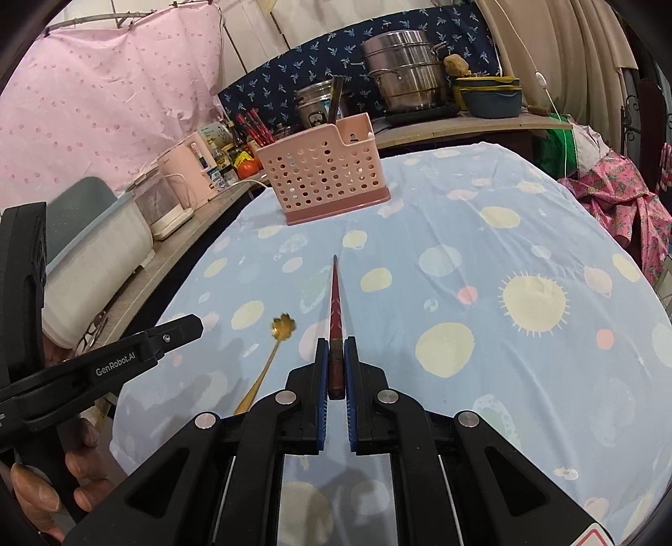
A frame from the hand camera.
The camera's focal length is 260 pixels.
Q: Quick one: depth of point (188, 360)? No need to be exact.
A: about 0.27 meters
Q: Point (395, 86) or point (216, 180): which one is nearer the camera?
A: point (395, 86)
Q: Work out how far point (260, 187) is from point (261, 430). No need to be exact.
A: about 0.86 meters
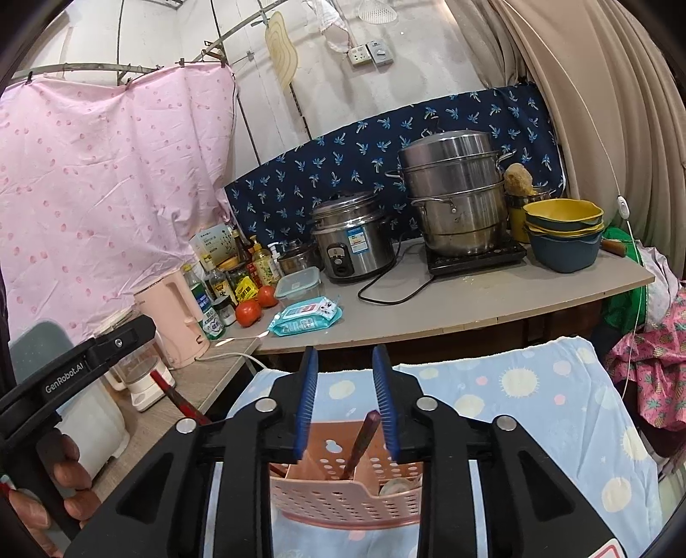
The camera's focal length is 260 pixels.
Q: Quick one: depth of point (446, 162)? No need to be exact.
A: about 0.55 meters
Q: Point (491, 340) or point (185, 257): which one is nearer the camera?
A: point (491, 340)
Q: Work out how far point (391, 76) is from point (504, 370). No need to be exact.
A: about 1.13 meters
